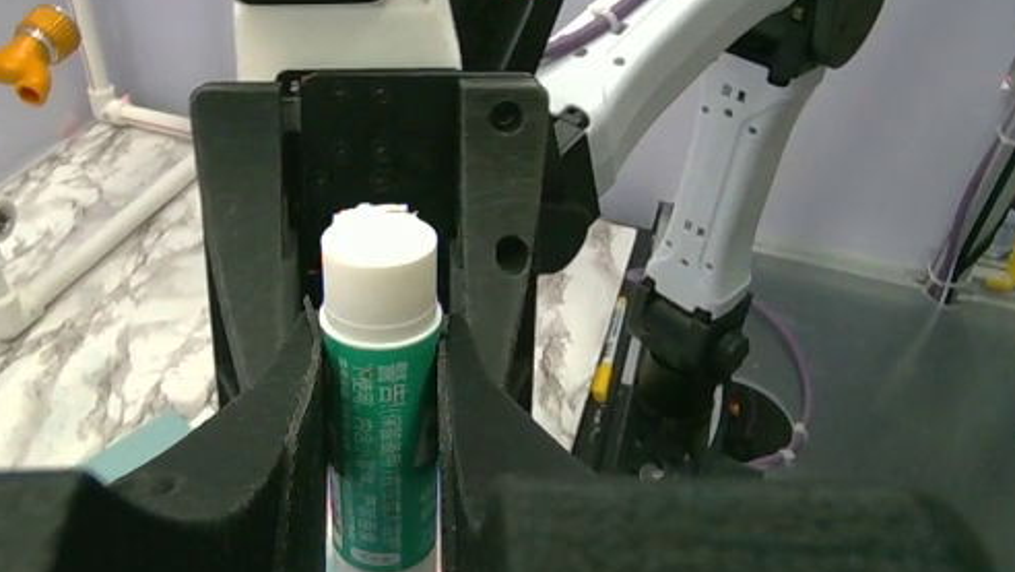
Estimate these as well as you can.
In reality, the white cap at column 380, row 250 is 1.7 cm wide.
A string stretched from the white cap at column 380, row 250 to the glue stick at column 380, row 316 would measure 1.0 cm.
